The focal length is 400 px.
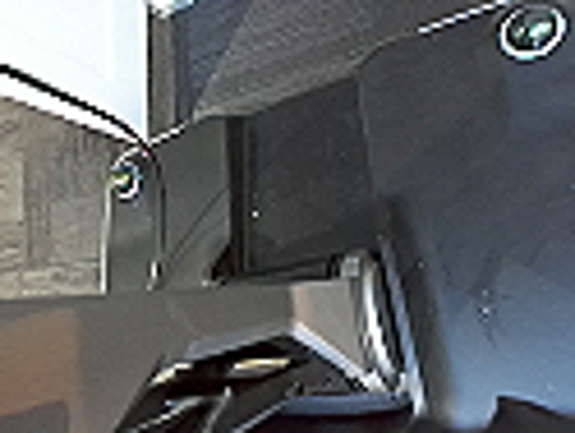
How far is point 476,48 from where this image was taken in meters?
0.413

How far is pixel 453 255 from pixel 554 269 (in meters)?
0.082

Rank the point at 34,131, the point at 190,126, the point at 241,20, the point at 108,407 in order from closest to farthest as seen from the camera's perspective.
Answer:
1. the point at 108,407
2. the point at 190,126
3. the point at 241,20
4. the point at 34,131

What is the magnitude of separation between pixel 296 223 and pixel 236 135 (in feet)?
0.526

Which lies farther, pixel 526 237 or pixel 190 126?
pixel 190 126

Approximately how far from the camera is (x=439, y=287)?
1.236 ft

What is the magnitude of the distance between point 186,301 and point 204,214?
1.170ft

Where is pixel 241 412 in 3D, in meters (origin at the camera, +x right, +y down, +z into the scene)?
(-0.024, 0.104, 0.212)

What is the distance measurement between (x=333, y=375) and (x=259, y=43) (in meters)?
0.749

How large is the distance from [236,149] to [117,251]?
9.13 inches

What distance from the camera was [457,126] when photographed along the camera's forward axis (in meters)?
0.405

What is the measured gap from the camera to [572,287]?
13.02 inches

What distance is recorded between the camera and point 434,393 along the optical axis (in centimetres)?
35.8

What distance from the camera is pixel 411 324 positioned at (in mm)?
380

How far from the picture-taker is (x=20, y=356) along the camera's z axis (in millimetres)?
116

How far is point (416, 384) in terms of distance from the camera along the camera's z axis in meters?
0.346

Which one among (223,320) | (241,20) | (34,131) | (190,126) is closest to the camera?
(223,320)

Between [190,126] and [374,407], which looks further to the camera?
[190,126]

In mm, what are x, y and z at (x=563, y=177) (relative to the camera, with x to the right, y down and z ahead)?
(245, -35, 352)

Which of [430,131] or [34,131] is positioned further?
[34,131]

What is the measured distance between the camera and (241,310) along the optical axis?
0.701ft

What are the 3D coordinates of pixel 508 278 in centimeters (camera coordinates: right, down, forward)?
(19.7, 5.5, 35.3)
